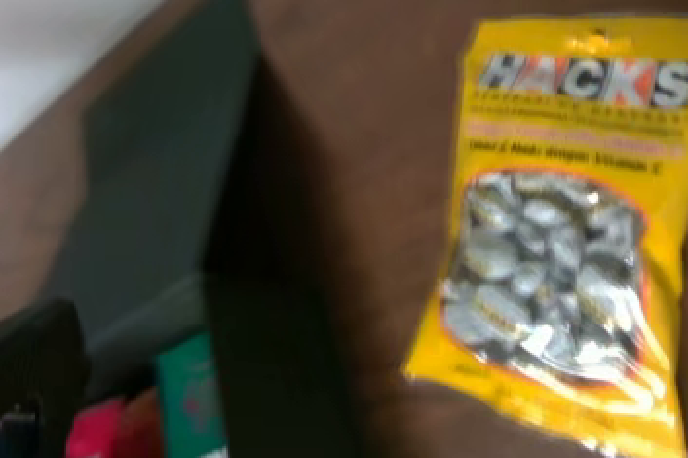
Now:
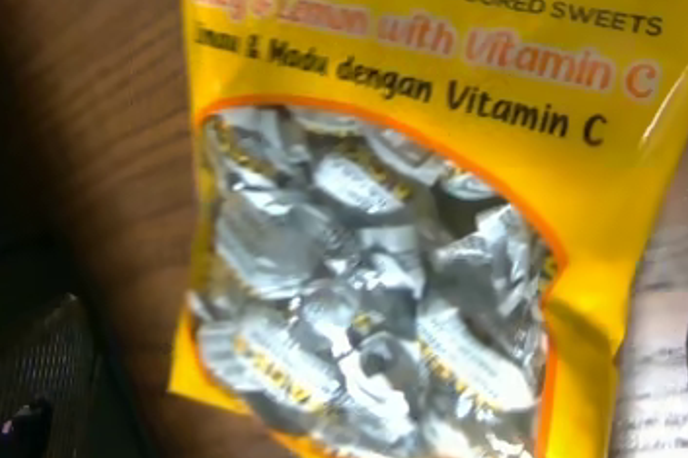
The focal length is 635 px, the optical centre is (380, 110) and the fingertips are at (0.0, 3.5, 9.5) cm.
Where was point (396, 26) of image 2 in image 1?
[572, 134]
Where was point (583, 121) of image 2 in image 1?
[652, 166]
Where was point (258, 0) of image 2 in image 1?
[506, 129]
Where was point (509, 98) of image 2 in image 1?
[622, 158]
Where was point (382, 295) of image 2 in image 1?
[558, 267]
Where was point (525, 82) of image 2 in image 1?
[628, 152]
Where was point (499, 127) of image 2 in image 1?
[618, 169]
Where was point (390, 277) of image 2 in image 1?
[562, 256]
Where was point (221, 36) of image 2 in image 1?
[486, 143]
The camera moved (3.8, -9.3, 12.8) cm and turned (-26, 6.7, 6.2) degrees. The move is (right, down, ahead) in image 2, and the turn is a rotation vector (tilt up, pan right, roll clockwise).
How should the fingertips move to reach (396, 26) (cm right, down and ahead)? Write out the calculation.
Same point in image 1: (572, 134)
Lens distortion: small
Without the rotation = (572, 134) rotated by (26, -6.7, -6.2) degrees = (492, -186)
Parallax in y = -186 − 26 = -212 px
Pixels from centre = -186 − 110 = -296 px
Depth = (focal length × move down − pixels from centre × move ahead) ÷ parallax = (635 × (-9.3) − (-296) × 12.8) ÷ (-212) = (-5905.5 − (-3788.8)) ÷ (-212) = -2116.7 ÷ (-212) = 10.0 cm
Right of the camera = (x − centre x) × depth ÷ focal length = (396 − 380) × 10.0 ÷ 635 = 0.3 cm
Down from the camera = (y − centre y) × depth ÷ focal length = (26 − 110) × 10.0 ÷ 635 = -1.3 cm
Offset = (right, down, depth) − fingertips = (0.3, -1.3, 10.0) − (0.0, 3.5, 9.5) = (0.3, -4.8, 0.5) cm
Between the fingers? no
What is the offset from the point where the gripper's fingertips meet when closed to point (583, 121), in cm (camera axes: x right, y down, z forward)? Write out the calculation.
Same point in image 1: (652, 166)
Lens distortion: small
Without the rotation = (652, 166) rotated by (26, -6.7, -6.2) degrees = (572, -157)
Parallax in y = -157 − 121 = -278 px
Pixels from centre = -157 − 110 = -267 px
Depth = (focal length × move down − pixels from centre × move ahead) ÷ parallax = (635 × (-9.3) − (-267) × 12.8) ÷ (-278) = (-5905.5 − (-3417.6)) ÷ (-278) = -2487.9 ÷ (-278) = 8.9 cm
Right of the camera = (x − centre x) × depth ÷ focal length = (583 − 380) × 8.9 ÷ 635 = 2.8 cm
Down from the camera = (y − centre y) × depth ÷ focal length = (121 − 110) × 8.9 ÷ 635 = 0.2 cm
Offset = (right, down, depth) − fingertips = (2.8, 0.2, 8.9) − (0.0, 3.5, 9.5) = (2.8, -3.3, -0.6) cm
Between the fingers? no
